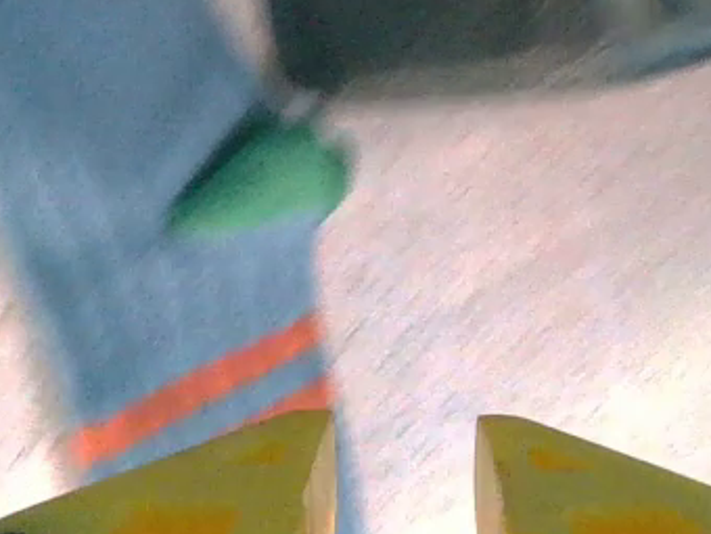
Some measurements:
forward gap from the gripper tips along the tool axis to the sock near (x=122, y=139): 11.4 cm
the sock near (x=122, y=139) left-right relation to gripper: Left
